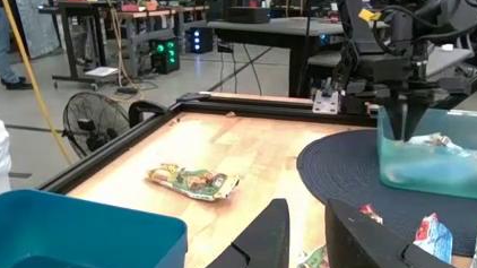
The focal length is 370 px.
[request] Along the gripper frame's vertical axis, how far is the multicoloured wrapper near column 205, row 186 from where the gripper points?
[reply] The gripper should go 15.1 centimeters down.
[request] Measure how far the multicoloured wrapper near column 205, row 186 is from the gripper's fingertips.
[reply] Distance is 36.8 centimeters.
